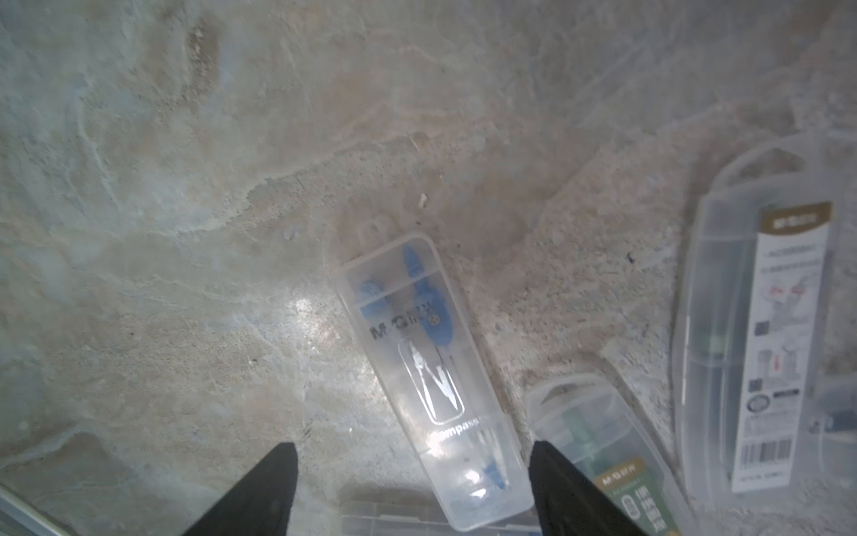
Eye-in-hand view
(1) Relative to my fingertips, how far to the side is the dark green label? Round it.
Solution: 9 cm right
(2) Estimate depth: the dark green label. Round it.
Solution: 13 cm
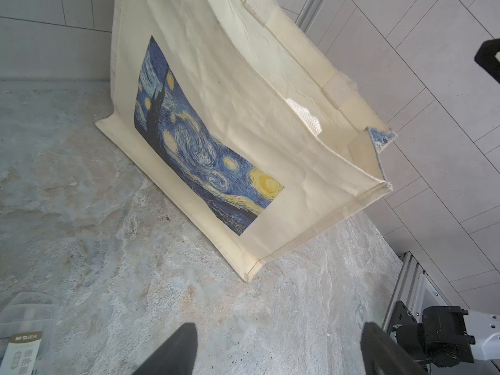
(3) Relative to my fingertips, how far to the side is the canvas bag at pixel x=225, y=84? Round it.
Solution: 5 cm left
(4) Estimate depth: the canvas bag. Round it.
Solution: 19 cm
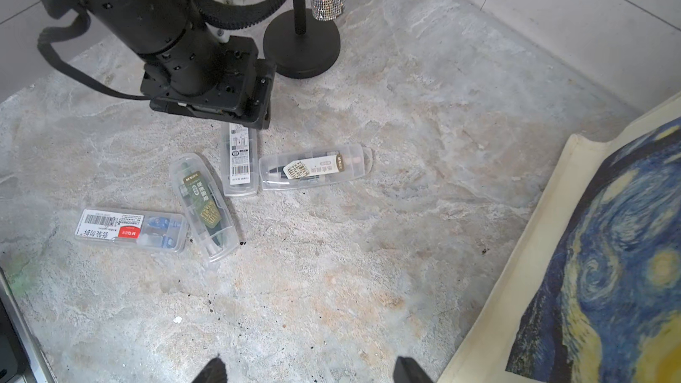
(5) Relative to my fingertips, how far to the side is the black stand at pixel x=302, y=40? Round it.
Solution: 2 cm left
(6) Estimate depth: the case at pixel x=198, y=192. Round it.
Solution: 36 cm
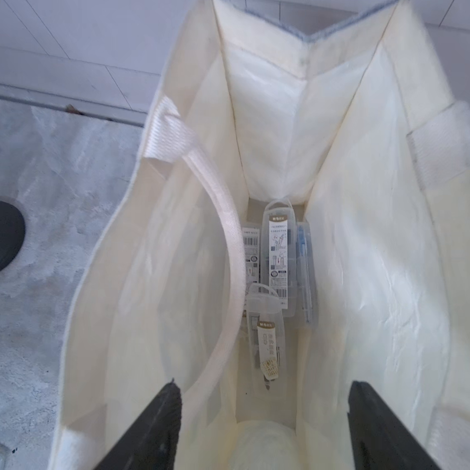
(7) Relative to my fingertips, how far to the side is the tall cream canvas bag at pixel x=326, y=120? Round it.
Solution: 5 cm right
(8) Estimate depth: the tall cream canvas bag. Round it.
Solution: 23 cm
